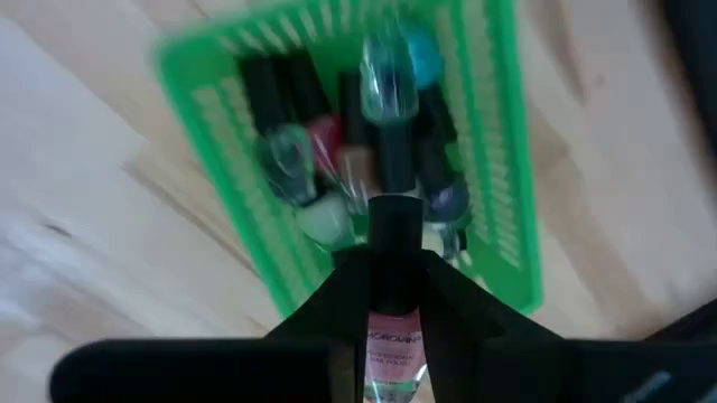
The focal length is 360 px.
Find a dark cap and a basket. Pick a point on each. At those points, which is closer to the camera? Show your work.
Dark cap: pixel (258, 67), depth ≈ 12.6 cm
Basket: pixel (509, 272), depth ≈ 18.2 cm
Depths: 12.6 < 18.2
Closer: dark cap
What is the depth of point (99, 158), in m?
0.18
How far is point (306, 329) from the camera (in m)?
0.06
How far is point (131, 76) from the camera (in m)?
0.17
